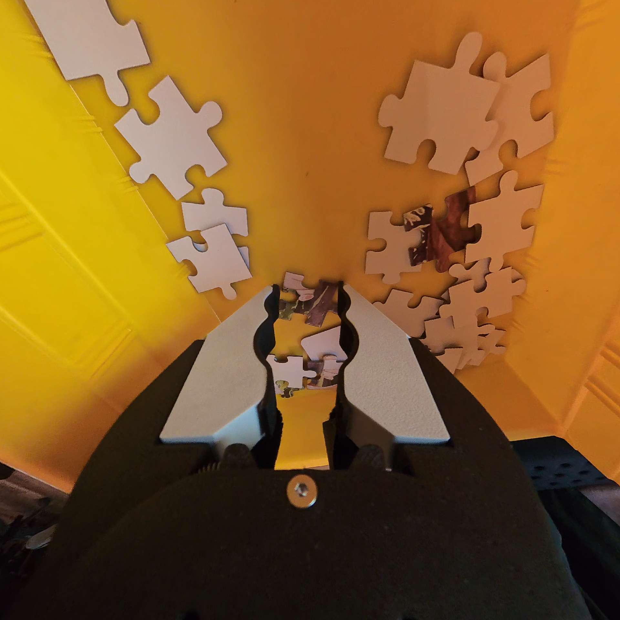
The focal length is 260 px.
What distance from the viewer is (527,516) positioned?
50 mm

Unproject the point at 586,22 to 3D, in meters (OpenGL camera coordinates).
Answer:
(0.094, 0.097, -0.088)

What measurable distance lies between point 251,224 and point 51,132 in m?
0.076

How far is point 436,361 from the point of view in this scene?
0.084 m

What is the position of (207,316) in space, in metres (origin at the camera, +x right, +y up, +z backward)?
(-0.062, -0.004, -0.158)

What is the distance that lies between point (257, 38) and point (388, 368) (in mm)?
124

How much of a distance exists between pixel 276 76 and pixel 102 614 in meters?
0.147

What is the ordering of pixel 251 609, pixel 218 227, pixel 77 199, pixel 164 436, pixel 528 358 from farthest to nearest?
pixel 528 358 → pixel 218 227 → pixel 77 199 → pixel 164 436 → pixel 251 609

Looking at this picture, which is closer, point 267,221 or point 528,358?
point 267,221

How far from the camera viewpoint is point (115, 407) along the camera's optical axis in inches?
3.86

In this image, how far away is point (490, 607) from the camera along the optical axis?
0.038 m

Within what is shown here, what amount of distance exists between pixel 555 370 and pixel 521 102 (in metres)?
0.135

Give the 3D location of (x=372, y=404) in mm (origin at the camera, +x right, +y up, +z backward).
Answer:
(17, -26, -71)

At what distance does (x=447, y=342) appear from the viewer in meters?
0.174

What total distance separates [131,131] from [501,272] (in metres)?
0.192

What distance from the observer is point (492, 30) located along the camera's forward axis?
0.092 m

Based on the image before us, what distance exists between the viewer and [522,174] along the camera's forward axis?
0.388ft

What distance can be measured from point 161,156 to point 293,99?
61 mm

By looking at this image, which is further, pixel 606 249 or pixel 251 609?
pixel 606 249

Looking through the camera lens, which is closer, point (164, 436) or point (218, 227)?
point (164, 436)

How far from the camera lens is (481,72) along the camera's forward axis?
0.099 meters

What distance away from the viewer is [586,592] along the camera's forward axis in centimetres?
24.8

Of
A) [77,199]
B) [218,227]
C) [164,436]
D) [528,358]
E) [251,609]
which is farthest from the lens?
[528,358]
